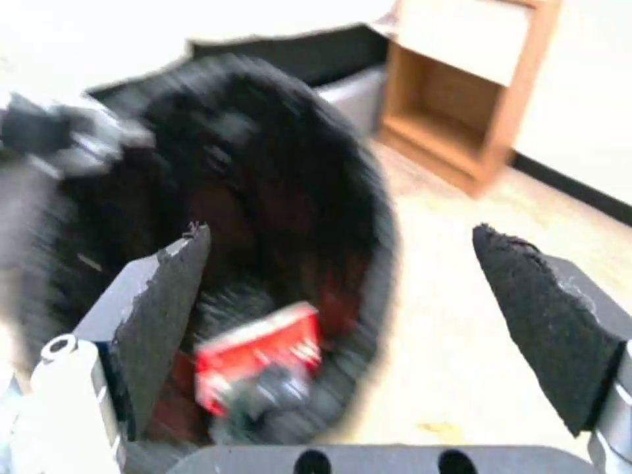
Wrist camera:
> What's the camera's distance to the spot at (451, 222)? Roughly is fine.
roughly 37 inches
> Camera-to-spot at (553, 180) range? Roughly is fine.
roughly 44 inches
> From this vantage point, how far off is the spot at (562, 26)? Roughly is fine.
roughly 40 inches
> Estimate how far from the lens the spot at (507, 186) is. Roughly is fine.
roughly 44 inches
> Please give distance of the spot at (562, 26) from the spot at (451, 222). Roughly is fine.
roughly 24 inches
